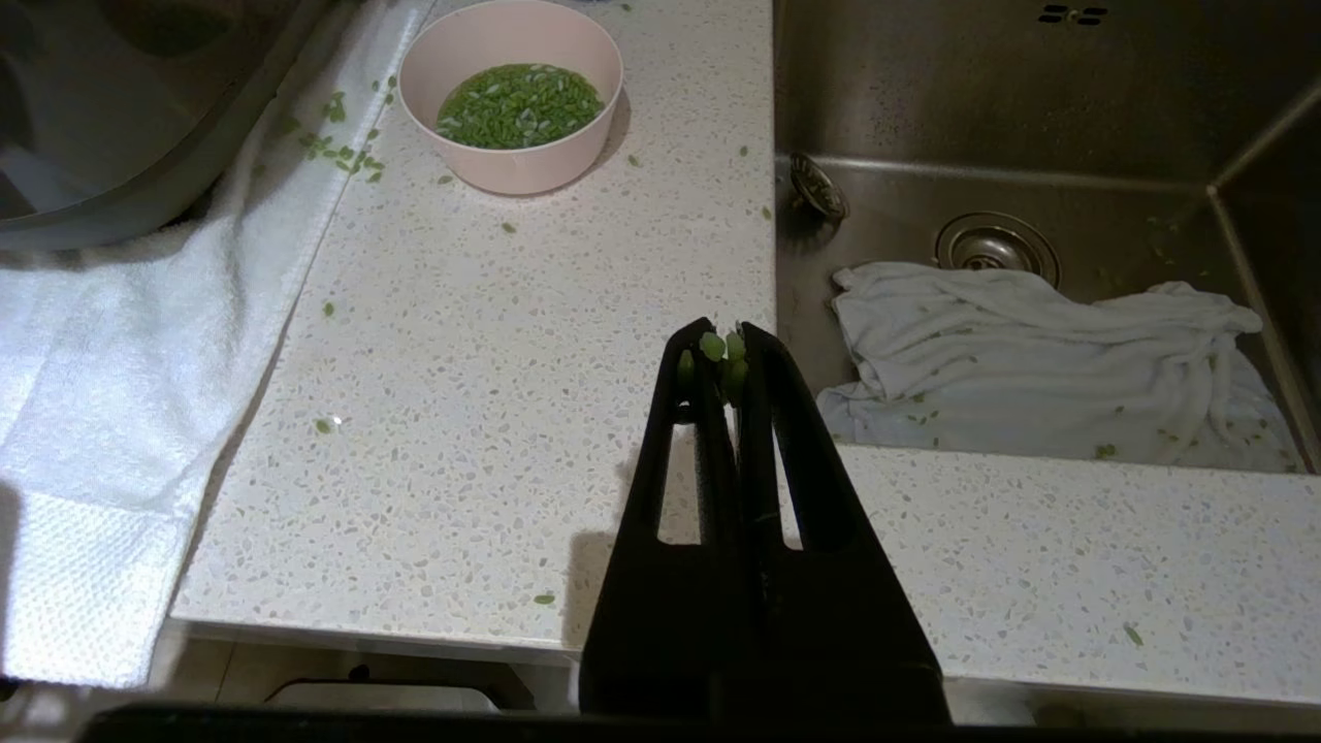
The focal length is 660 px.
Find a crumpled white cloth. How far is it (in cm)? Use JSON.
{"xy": [1042, 350], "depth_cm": 58.1}
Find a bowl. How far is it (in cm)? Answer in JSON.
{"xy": [512, 156], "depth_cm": 34.8}
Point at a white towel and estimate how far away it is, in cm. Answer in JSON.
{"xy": [125, 361], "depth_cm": 32.8}
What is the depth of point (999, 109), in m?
0.613
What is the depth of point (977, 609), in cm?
28.4
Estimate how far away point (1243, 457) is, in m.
0.589
